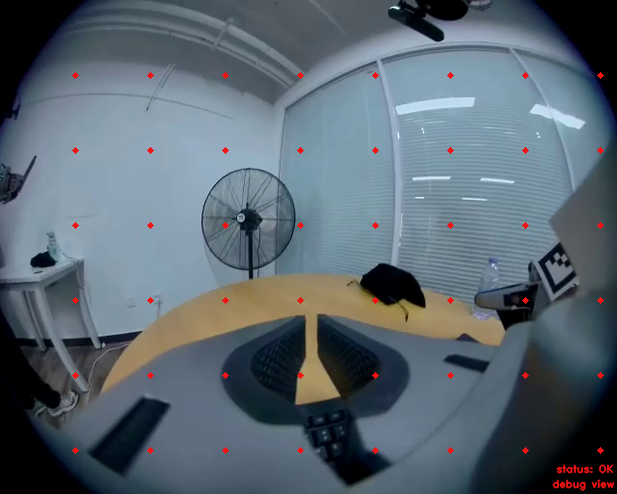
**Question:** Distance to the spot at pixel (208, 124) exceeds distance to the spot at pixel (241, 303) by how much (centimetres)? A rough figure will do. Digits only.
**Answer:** 31

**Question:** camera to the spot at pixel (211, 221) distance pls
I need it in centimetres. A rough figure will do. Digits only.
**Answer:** 83

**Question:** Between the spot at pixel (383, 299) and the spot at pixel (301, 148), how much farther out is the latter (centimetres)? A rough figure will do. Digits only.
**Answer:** 53

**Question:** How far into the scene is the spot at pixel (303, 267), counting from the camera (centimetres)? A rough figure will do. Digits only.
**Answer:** 106

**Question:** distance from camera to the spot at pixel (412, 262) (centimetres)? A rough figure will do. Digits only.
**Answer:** 63

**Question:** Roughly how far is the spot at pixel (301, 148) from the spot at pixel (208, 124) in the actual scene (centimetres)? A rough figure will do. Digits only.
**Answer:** 68

